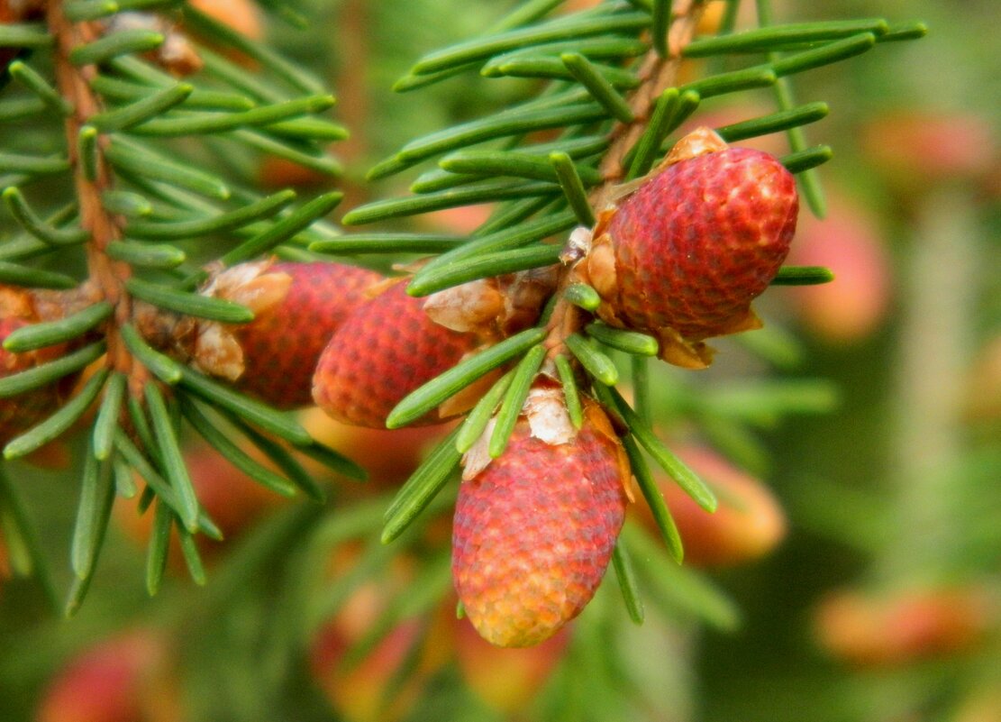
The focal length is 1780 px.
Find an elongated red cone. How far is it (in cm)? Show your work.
Position in the image: (539, 531)
Endpoints: (486, 639), (598, 406)
Size in pixels = sqrt((598 - 486)^2 + (639 - 406)^2) = 259 px
True size: about 1.9 cm
Distance = focal length * true size / size in pixels = 1780 * 1.9 / 259 = 13.1 cm
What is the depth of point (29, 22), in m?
0.155
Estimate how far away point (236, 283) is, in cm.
15.0
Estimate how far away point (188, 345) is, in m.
0.151
